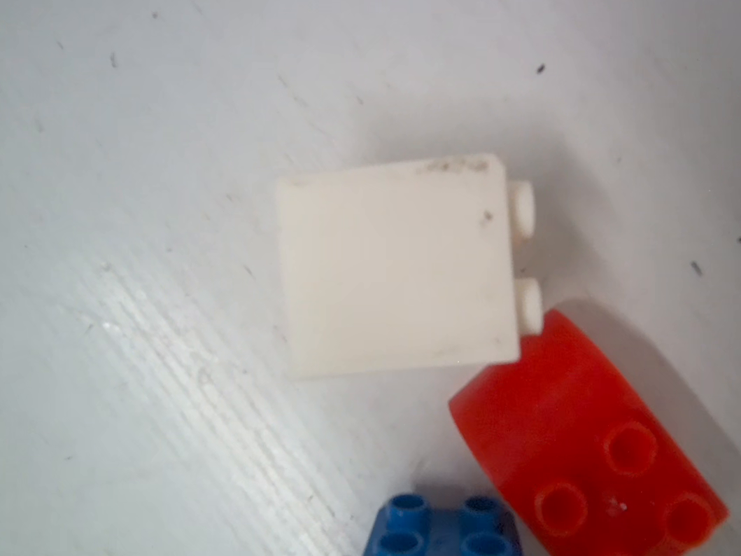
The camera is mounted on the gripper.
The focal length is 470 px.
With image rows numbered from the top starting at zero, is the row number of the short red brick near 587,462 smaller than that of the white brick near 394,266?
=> No.
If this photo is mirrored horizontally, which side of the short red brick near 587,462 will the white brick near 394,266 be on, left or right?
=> Right.
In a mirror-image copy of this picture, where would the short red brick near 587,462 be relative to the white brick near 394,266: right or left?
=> Left.
